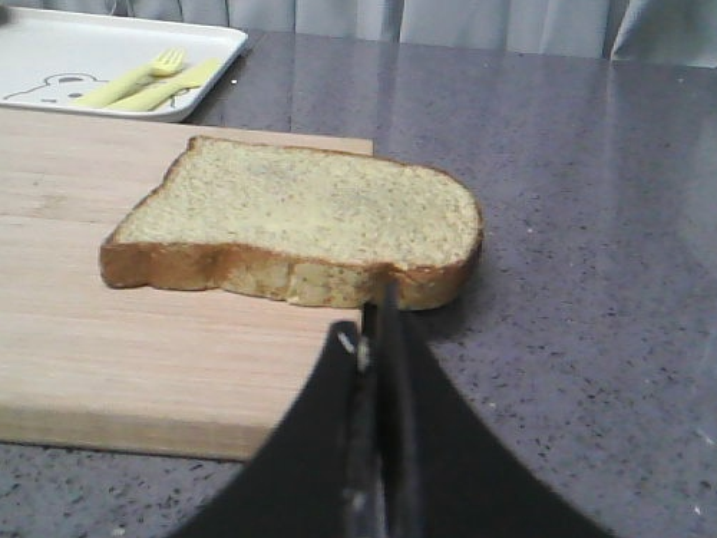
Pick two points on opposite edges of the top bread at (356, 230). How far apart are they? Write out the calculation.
Real span ≈ 13.9 cm
Edge pixels: (133, 209), (479, 242)
Span in pixels = √((479 − 133)² + (242 − 209)²) = 348 px
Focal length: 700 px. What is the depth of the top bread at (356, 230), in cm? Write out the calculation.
Distance = focal length × real span / span in pixels = 700 × 13.9 / 348 = 28.0 cm
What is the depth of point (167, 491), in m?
0.201
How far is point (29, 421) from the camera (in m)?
0.209
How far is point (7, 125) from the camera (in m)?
0.399
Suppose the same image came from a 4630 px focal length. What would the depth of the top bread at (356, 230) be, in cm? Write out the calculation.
Distance = focal length × real span / span in pixels = 4630 × 13.9 / 348 = 184.9 cm
